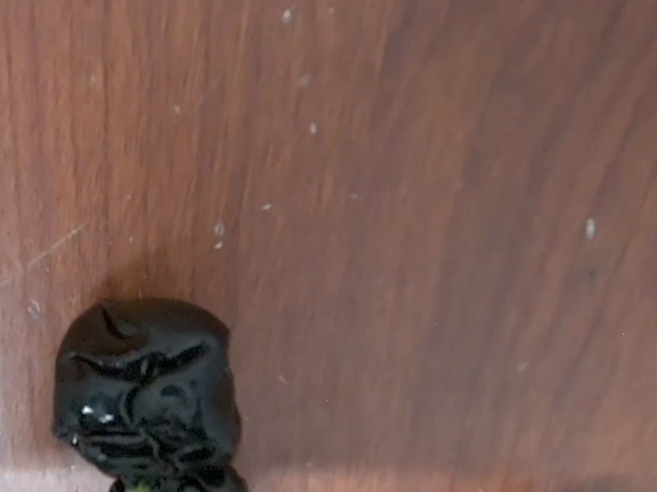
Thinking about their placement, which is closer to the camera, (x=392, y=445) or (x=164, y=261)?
(x=164, y=261)

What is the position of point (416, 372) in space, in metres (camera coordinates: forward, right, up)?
(0.130, 0.015, -0.024)

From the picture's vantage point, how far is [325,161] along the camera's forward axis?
0.113 m

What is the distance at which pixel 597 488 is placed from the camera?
0.150 meters

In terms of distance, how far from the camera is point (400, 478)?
0.135 meters

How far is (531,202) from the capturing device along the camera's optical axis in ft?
0.421

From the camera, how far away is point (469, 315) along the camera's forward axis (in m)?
0.130

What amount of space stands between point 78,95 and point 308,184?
4.3cm

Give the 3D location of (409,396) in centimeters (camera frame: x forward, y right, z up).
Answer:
(13.0, 1.4, -2.8)

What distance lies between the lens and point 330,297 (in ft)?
0.393

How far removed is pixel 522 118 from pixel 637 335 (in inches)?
1.90

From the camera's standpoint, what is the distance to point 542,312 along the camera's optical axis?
0.135 m

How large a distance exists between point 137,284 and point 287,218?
0.029 metres

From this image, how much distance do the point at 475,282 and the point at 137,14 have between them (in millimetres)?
77

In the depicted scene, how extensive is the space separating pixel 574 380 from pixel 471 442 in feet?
0.072

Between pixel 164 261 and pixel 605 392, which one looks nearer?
pixel 164 261

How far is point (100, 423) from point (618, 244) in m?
0.099

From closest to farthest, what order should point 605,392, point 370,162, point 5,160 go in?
point 5,160 < point 370,162 < point 605,392

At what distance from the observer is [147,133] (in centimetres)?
10.1

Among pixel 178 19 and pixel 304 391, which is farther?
pixel 304 391

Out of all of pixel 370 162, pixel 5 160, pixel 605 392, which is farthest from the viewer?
pixel 605 392

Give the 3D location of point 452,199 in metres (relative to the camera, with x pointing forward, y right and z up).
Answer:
(0.123, 0.020, 0.007)

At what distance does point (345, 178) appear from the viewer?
0.116 metres
